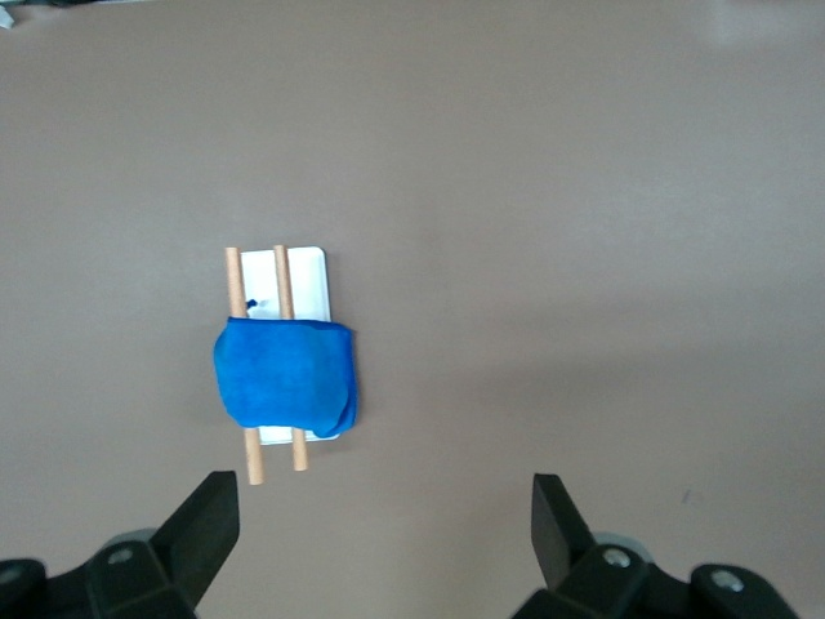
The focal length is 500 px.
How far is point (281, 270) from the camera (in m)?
0.51
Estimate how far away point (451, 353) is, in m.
0.64
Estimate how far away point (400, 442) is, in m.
0.64
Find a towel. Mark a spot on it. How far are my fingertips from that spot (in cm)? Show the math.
Where the fingertips would meet: at (385, 504), depth: about 16.4 cm
Towel: at (285, 373), depth: about 52.8 cm
Forward = object depth - fingertip depth = 52.8 - 16.4 = 36.4 cm
Right of the fingertips: about -12.8 cm
Down from the fingertips: about -0.1 cm
Distance = sqrt(forward^2 + right^2 + down^2) = sqrt(36.4^2 + (-12.8)^2 + (-0.1)^2) = 38.6 cm
